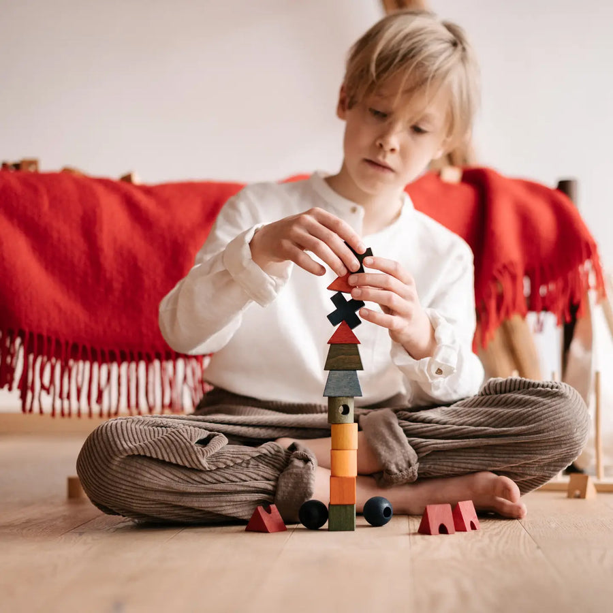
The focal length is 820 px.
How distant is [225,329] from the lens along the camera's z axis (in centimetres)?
118

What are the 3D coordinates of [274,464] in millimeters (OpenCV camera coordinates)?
(-40, 202, 1047)

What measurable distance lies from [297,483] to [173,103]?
1.95 metres

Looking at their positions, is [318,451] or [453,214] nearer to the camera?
[318,451]

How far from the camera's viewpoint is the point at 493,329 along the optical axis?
1.59 m

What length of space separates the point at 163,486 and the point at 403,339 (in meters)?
0.35

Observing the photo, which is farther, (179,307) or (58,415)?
(58,415)

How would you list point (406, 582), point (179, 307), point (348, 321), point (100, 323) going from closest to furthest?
point (406, 582), point (348, 321), point (179, 307), point (100, 323)

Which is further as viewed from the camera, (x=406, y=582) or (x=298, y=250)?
(x=298, y=250)

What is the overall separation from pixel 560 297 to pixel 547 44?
1320 mm

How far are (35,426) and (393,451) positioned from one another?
193cm

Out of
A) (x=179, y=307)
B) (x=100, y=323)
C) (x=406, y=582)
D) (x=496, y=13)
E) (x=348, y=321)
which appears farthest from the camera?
(x=496, y=13)

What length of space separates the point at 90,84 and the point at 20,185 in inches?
51.2

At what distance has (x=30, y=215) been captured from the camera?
1524 millimetres

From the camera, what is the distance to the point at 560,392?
1094mm

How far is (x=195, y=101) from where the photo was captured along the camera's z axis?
8.88 ft

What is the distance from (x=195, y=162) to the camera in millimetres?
2701

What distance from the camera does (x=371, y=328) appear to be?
126 centimetres

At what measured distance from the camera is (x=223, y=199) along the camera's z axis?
1.66m

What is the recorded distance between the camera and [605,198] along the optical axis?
8.38 feet

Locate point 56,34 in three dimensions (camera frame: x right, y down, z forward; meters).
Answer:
(-0.83, -0.90, 2.73)

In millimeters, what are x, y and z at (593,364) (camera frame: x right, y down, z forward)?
(577, 116, 1651)

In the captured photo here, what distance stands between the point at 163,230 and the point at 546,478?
85 cm
